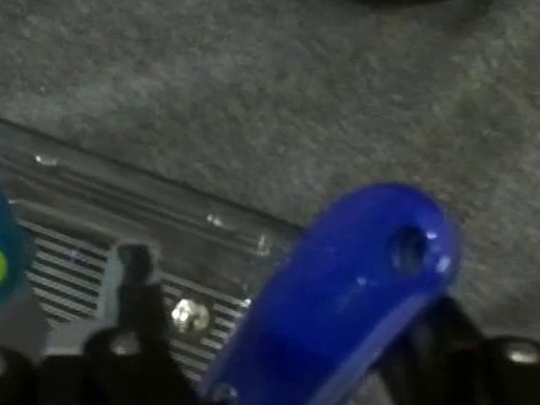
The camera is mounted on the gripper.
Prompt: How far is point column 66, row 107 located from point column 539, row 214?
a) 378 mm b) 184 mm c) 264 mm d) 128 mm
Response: d)

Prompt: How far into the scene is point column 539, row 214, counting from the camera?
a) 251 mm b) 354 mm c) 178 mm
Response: a)

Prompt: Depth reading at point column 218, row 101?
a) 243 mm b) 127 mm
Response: a)

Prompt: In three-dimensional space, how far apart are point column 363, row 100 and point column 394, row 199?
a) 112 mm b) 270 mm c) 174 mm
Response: a)

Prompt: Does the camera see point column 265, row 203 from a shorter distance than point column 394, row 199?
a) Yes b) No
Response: b)

